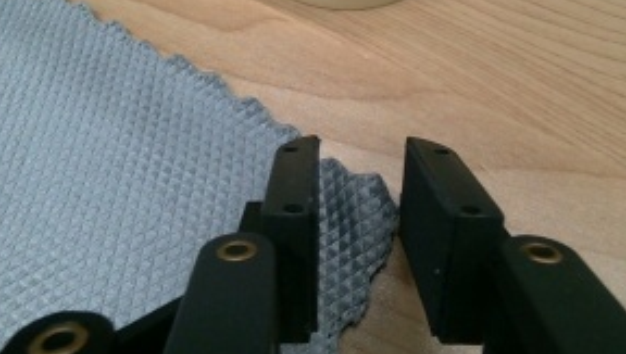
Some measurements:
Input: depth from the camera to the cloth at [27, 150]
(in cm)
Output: 12.4 cm
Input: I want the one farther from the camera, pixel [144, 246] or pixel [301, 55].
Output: pixel [301, 55]
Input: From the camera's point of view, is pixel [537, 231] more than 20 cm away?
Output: no
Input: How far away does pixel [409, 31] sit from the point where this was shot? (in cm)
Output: 13.8 cm
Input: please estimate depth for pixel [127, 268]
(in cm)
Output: 10.8 cm
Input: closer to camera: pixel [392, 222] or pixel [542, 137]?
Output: pixel [392, 222]
